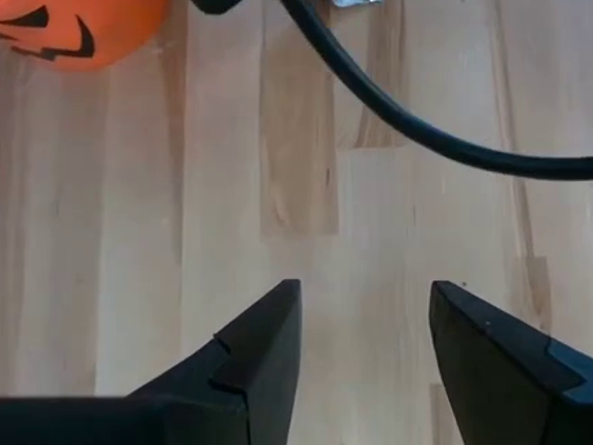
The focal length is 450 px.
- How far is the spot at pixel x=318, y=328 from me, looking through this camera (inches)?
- Around 9.4 inches
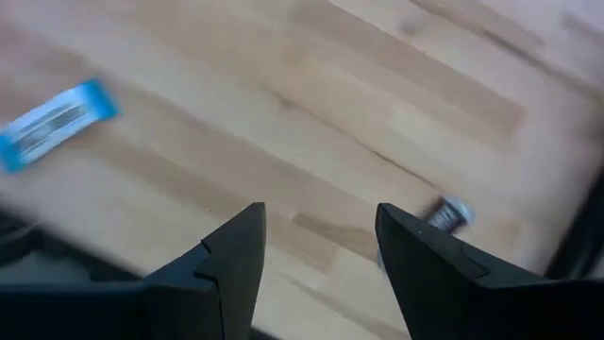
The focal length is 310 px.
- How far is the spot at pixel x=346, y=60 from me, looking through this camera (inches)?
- Around 10.2 inches
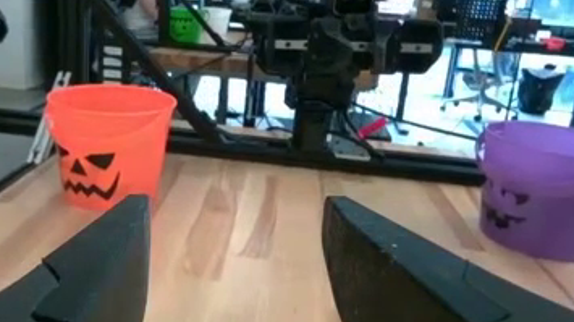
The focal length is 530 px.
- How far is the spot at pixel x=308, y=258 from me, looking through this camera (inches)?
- Around 20.2 inches
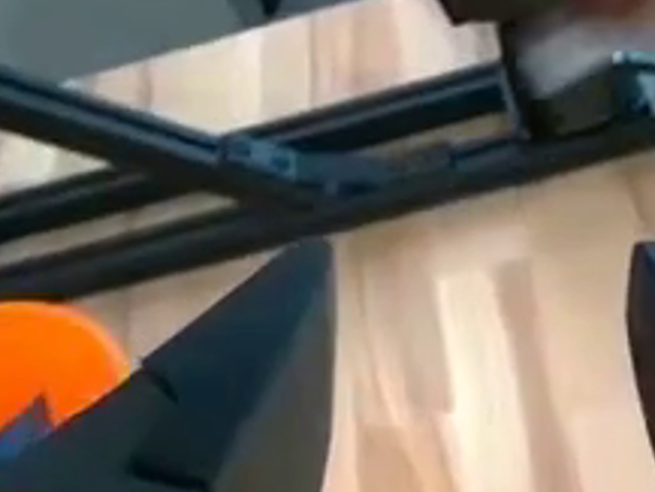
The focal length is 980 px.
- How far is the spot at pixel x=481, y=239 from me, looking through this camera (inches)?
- Around 18.5 inches
